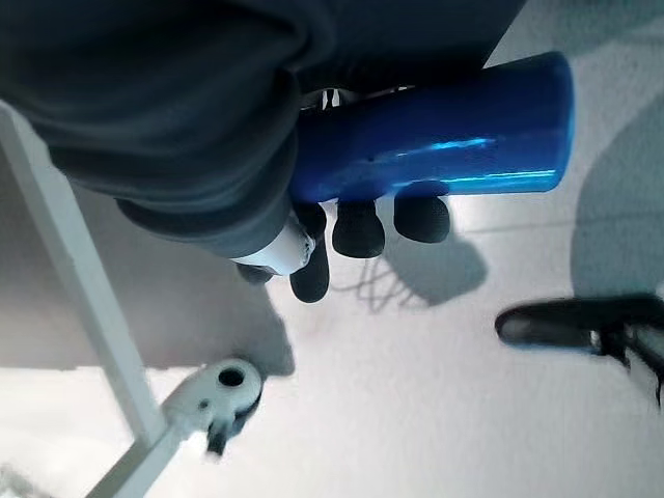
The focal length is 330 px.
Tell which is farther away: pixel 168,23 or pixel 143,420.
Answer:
pixel 143,420
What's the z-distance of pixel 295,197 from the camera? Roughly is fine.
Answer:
12 cm
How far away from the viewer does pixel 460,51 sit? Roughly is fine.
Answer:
9 cm
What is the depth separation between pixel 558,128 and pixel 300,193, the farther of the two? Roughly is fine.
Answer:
3 cm
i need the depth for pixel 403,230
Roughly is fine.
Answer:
13 cm
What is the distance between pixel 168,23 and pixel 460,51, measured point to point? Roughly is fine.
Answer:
7 cm
